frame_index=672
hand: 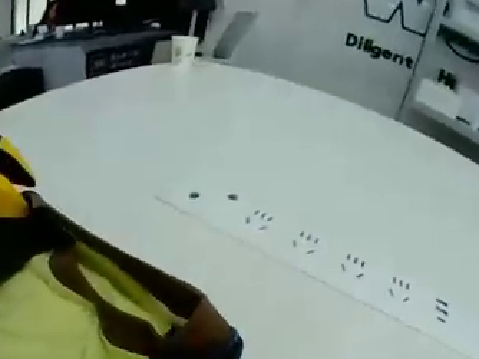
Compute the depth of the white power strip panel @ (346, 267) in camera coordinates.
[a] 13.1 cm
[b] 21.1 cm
b
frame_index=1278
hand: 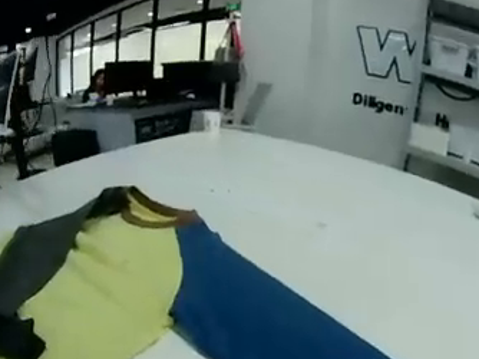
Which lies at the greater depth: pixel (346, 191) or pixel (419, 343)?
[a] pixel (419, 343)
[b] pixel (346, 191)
b
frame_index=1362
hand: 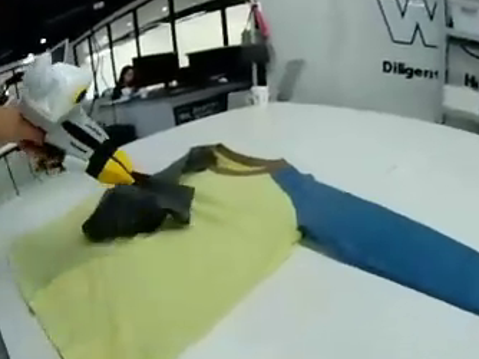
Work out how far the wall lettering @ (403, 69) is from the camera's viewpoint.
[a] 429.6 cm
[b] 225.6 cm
b
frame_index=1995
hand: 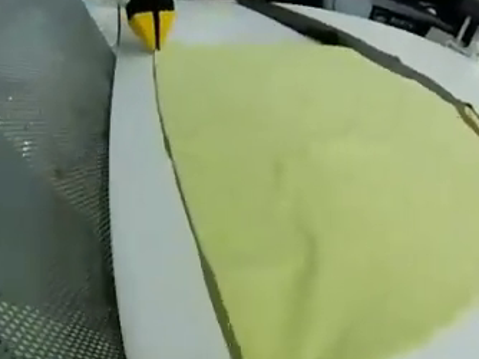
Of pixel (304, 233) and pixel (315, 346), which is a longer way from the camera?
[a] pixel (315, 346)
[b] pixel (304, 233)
b
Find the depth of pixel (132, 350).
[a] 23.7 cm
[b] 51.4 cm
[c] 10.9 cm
c
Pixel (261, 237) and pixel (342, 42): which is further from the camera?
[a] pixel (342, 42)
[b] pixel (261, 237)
a
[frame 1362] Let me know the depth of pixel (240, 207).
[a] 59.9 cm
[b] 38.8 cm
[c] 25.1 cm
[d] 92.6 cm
b
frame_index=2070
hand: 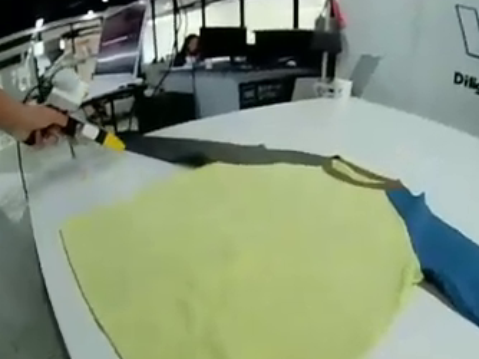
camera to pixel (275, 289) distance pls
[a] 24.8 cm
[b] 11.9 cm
a
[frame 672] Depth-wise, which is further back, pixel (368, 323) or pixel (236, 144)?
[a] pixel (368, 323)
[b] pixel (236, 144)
b
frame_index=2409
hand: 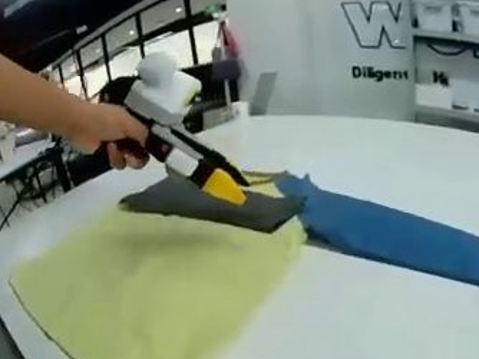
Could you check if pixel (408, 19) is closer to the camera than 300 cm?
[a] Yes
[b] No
a
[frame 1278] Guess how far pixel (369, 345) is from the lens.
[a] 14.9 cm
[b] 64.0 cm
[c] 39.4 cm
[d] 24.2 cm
d
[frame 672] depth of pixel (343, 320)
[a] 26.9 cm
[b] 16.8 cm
b
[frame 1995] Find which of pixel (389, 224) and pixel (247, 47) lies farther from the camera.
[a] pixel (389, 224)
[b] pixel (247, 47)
b
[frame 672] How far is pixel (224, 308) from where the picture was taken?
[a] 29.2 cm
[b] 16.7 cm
b
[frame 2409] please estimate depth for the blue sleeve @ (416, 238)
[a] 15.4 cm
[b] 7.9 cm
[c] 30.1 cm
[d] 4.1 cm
c
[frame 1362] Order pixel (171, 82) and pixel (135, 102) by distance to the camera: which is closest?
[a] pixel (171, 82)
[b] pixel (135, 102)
b
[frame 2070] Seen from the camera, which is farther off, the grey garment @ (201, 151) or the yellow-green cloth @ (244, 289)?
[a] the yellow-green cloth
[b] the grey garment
b
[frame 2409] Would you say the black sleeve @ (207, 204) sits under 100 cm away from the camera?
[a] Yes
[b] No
a
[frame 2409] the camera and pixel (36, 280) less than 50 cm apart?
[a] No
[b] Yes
b
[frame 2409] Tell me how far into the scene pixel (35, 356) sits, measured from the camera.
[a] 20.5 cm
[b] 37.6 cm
a
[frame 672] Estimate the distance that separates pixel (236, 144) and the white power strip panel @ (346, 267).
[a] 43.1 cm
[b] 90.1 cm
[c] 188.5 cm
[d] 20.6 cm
d
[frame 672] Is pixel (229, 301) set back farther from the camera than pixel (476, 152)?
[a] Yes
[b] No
b
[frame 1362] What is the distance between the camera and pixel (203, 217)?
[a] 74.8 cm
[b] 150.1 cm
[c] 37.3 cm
c
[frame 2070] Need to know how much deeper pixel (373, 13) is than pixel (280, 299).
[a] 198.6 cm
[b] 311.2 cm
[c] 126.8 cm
a
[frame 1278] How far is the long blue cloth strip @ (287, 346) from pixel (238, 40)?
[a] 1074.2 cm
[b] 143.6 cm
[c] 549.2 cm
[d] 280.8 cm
d
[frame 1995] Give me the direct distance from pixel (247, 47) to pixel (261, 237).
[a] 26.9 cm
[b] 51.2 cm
a
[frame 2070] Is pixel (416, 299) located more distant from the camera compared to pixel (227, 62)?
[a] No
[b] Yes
a
